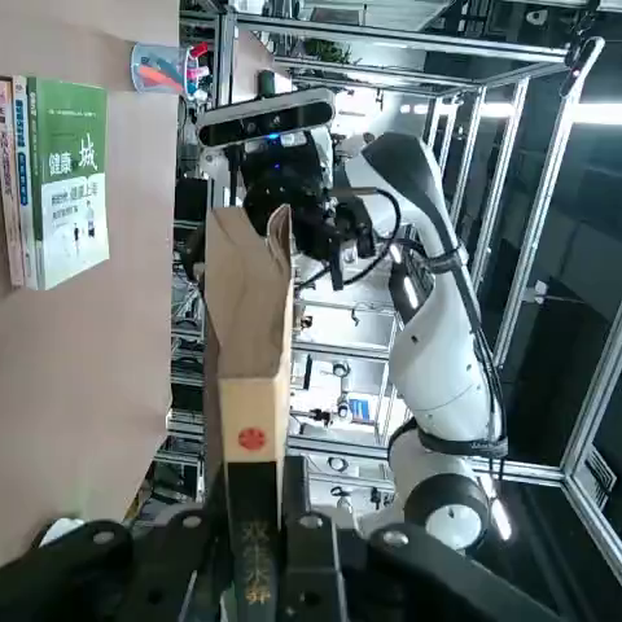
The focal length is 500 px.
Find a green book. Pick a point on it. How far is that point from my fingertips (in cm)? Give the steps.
Where the fingertips would meet: pixel (266, 481), depth ≈ 15.6 cm
Green book: pixel (66, 113), depth ≈ 59.0 cm
Ahead = object depth − fingertip depth = 59.0 − 15.6 = 43.4 cm
Right of the fingertips ≈ -25.9 cm
Down from the fingertips ≈ -29.3 cm
Distance = √(ahead² + right² + down²) = √(43.4² + (-25.9)² + (-29.3)²) = 58.4 cm
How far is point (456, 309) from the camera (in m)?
0.561
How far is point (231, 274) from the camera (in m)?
0.118
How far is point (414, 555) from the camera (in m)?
0.097
